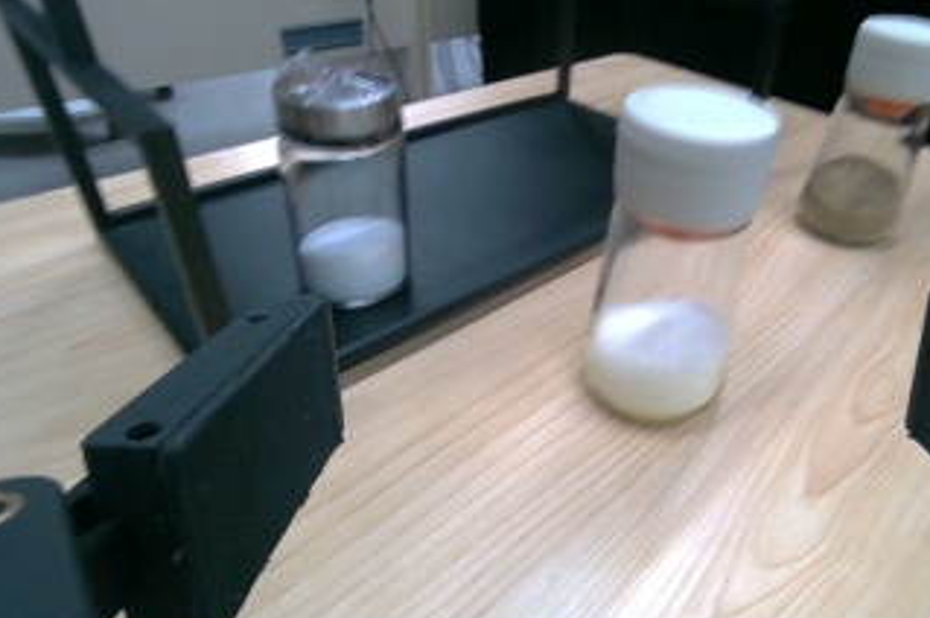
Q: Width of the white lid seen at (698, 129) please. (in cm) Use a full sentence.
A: To fit around the white lid seen at (698, 129), the fingers should spread 5.2 cm.
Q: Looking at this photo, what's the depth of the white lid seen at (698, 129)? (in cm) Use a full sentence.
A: In camera coordinates, the white lid seen at (698, 129) has a depth of 20.8 cm.
